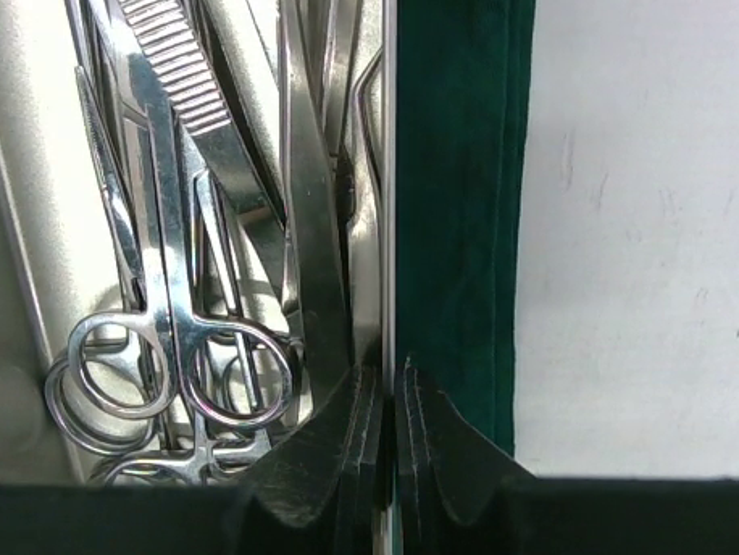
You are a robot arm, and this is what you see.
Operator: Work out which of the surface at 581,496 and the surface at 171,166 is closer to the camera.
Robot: the surface at 581,496
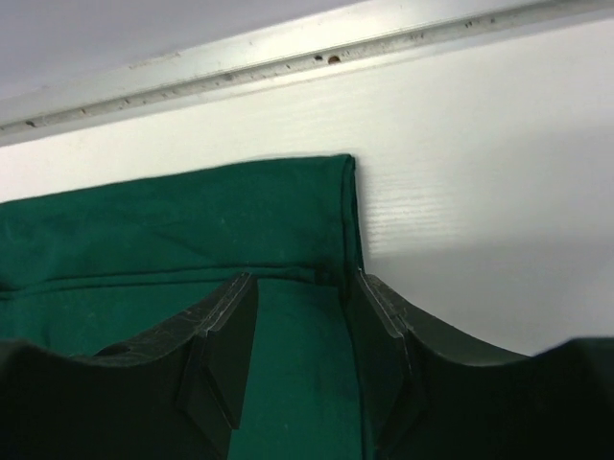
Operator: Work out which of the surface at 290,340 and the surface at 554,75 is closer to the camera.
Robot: the surface at 554,75
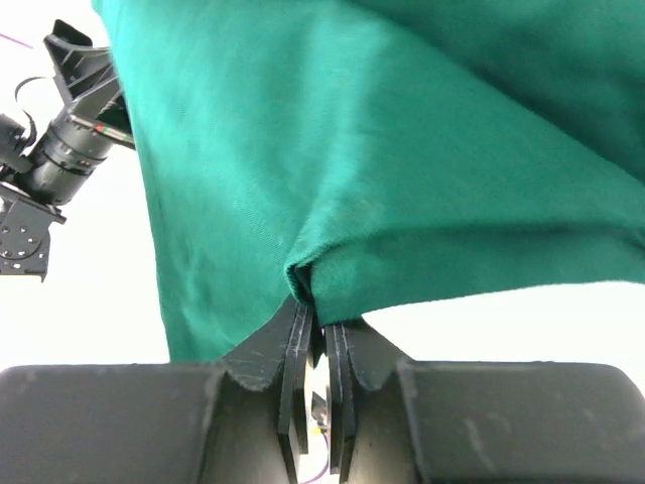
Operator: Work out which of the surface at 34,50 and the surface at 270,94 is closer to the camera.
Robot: the surface at 270,94
